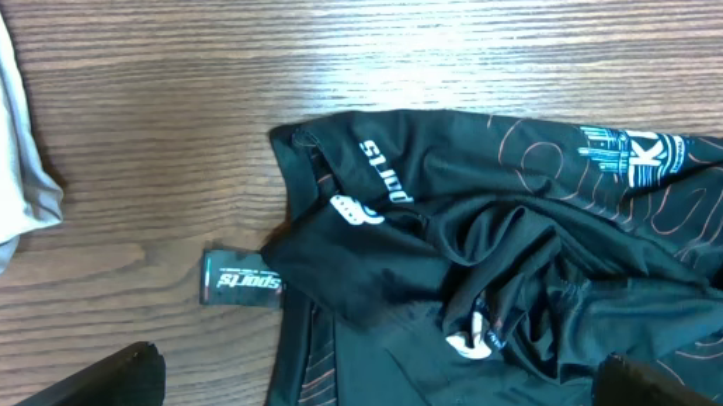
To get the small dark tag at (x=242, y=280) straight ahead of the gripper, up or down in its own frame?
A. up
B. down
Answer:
B.
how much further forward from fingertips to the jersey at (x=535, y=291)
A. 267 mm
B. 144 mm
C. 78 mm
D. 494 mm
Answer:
B.
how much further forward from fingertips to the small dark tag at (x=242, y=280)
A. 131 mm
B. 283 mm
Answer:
A.
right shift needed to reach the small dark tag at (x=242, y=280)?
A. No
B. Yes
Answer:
A.
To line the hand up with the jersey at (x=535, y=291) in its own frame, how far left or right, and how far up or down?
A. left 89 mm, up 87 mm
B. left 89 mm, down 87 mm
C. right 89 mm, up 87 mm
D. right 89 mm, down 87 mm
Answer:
D.
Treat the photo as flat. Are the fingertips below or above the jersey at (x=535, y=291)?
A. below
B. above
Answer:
A.
